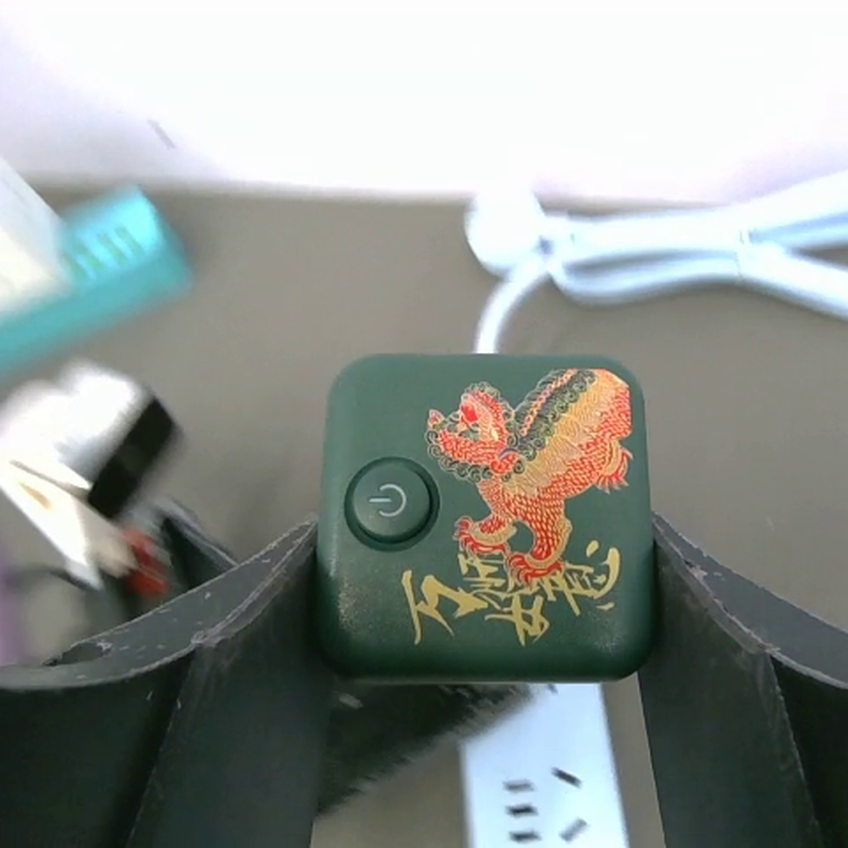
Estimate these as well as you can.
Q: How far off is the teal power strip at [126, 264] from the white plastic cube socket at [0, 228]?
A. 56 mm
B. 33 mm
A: A
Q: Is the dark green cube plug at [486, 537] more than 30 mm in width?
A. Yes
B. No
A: A
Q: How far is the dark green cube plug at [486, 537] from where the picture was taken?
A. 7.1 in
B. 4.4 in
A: B
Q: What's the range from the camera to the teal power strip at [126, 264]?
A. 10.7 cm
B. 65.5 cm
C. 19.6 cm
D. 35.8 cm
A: D
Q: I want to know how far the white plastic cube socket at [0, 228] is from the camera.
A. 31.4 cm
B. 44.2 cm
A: A
